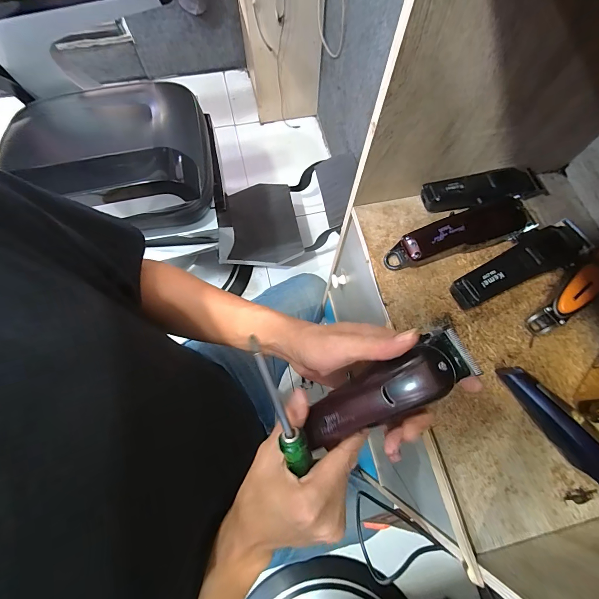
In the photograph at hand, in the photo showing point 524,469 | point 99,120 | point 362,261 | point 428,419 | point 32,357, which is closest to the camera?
point 32,357

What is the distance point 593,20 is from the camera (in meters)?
0.241

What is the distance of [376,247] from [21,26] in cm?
98.0

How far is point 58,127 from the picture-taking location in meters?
0.852

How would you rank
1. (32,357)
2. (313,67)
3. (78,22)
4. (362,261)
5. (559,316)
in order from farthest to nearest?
(313,67)
(78,22)
(362,261)
(559,316)
(32,357)

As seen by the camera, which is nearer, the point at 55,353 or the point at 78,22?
the point at 55,353

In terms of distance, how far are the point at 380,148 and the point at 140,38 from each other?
5.996 feet

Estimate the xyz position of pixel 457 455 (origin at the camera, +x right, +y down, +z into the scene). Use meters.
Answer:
(0.155, 0.153, 0.315)

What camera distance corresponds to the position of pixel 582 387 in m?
0.336

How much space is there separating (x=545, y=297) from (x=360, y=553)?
99.4 cm

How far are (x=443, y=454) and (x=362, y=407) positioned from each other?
0.413 ft

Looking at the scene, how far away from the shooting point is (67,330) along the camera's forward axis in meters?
0.209

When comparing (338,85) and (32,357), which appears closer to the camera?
(32,357)

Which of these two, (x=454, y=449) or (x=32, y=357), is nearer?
(x=32, y=357)

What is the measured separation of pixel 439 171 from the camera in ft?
1.241

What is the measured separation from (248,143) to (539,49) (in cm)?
149.0

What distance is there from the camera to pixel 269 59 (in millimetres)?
1346

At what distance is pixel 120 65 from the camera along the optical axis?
5.280 feet

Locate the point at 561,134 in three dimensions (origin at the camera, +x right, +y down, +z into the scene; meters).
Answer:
(0.294, -0.186, 0.360)

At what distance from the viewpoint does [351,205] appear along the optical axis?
15.83 inches

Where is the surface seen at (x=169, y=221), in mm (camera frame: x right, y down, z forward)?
(-324, -195, 799)

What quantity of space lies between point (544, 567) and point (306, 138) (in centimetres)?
170.0

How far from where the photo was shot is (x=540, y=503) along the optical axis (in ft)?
0.982
